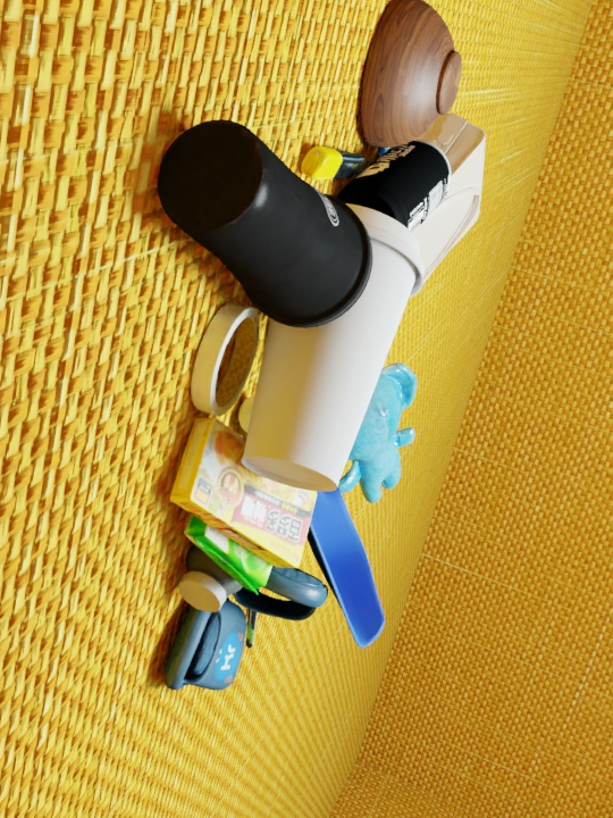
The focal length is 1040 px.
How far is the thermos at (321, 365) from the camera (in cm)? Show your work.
Edge pixels: (383, 213), (273, 479)
Real span across the view ≈ 24.2 cm
Apparent span = sqrt((383 - 273)^2 + (479 - 213)^2) = 288 px
Depth = focal length * real span / apparent span = 1040 * 24.2 / 288 = 87.4 cm
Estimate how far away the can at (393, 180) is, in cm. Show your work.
Edge pixels: (337, 196), (448, 166)
Real span across the view ≈ 11.8 cm
Apparent span = sqrt((448 - 337)^2 + (196 - 166)^2) = 115 px
Depth = focal length * real span / apparent span = 1040 * 11.8 / 115 = 106.7 cm
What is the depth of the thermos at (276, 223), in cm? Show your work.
Edge pixels: (180, 135), (351, 306)
Real span across the view ≈ 17.0 cm
Apparent span = sqrt((351 - 180)^2 + (306 - 135)^2) = 242 px
Depth = focal length * real span / apparent span = 1040 * 17.0 / 242 = 73.1 cm
